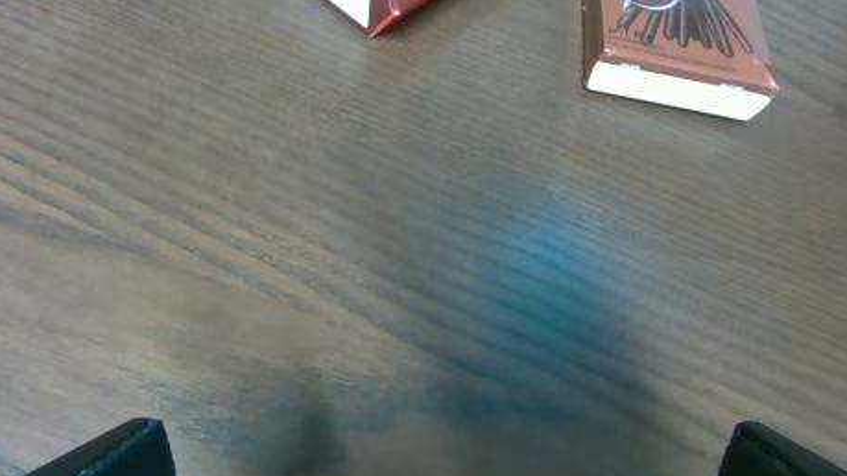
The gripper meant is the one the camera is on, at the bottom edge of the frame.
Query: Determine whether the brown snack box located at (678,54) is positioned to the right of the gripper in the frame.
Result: yes
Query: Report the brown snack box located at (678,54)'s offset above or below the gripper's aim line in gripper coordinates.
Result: up: 3.4cm
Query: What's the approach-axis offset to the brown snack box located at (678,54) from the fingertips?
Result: around 17.6cm
